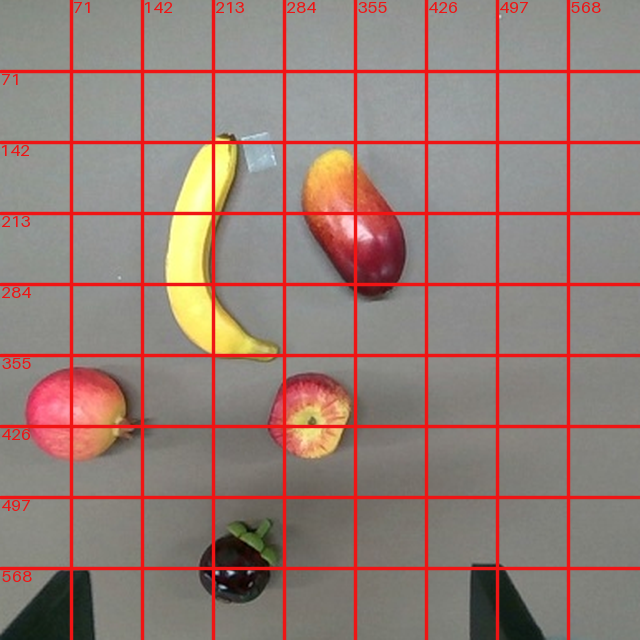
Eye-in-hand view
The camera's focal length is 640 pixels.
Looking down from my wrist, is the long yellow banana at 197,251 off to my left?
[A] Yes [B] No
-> A
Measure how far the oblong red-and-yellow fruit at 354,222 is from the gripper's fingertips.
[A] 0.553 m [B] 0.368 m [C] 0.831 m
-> B
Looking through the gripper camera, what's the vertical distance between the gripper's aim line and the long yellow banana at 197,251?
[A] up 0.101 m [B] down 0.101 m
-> A
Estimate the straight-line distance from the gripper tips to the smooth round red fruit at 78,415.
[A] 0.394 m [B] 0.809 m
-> A
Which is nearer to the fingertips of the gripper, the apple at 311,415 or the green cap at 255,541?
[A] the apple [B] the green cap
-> A
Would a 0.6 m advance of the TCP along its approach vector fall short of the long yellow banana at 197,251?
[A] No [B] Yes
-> A
